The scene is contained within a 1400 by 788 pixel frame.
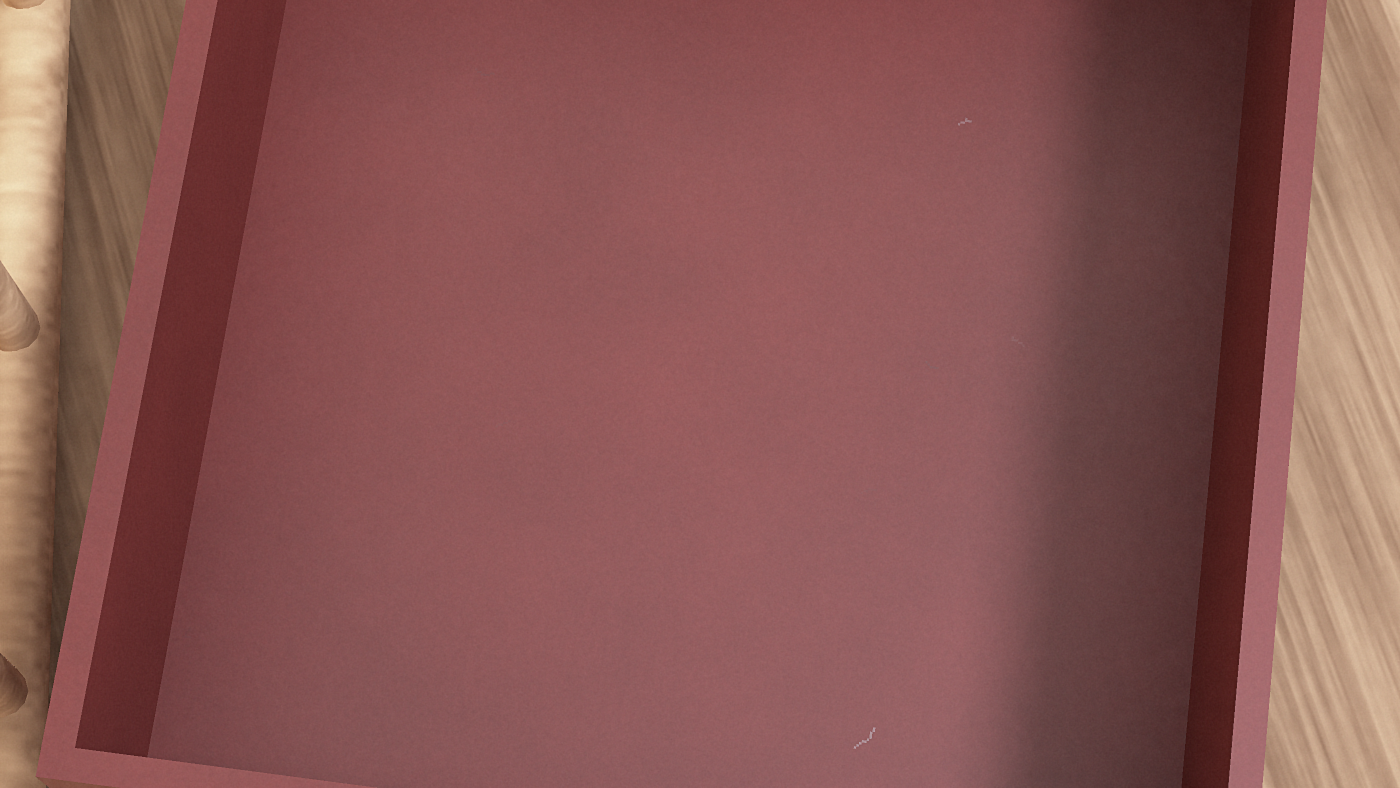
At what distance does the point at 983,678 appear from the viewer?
0.422 metres

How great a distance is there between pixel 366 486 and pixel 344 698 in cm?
2.9

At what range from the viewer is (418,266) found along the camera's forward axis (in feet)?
1.439

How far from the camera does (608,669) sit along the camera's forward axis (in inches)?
16.62

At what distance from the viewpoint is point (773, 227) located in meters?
0.440

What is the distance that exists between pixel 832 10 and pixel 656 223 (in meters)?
0.041

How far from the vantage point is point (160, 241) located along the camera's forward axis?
0.394 m

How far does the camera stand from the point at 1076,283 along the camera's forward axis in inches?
17.23

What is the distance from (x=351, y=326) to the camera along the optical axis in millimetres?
436

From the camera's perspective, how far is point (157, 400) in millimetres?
397

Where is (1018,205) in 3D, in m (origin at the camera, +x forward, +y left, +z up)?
(0.441, -0.045, 0.026)

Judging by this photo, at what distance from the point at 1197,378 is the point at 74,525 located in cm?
15.6

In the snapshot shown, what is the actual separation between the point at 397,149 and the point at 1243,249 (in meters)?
0.119

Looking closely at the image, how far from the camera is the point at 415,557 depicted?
0.427 m

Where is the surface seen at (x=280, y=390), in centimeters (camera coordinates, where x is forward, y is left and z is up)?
(43.4, 5.8, 0.0)

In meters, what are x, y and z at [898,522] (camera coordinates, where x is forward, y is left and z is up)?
(0.428, -0.027, -0.018)

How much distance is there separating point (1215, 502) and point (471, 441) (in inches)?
3.99

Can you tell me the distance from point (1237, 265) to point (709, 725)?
0.095 m
